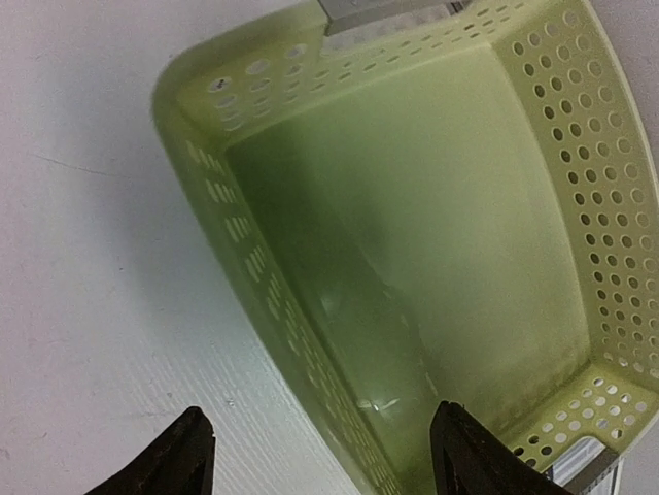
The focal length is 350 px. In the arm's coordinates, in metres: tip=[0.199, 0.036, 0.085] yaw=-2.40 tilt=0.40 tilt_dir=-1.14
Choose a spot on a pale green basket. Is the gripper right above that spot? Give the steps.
Pale green basket: pixel (424, 200)
Going straight down, the gripper lands at: (304, 343)
Offset right in the picture ≈ 0.073 m
Offset up in the picture ≈ 0.070 m
Picture right, in the arm's axes = (cos(yaw), sin(yaw)) = (cos(-2.40), sin(-2.40)) = (-0.737, -0.675)
Picture up, in the arm's axes = (-sin(yaw), cos(yaw)) = (0.675, -0.737)
Move = offset right × picture right + offset up × picture up = 0.073 × (-0.737, -0.675) + 0.070 × (0.675, -0.737) = (-0.007, -0.101) m
New position = tip + move = (0.199, 0.036) + (-0.007, -0.101) = (0.192, -0.065) m
Distance to move = √((-0.007)² + (-0.101)²) = 0.101 m
Lined up (within 0.02 m)? 0.101 ≥ 0.02, so no
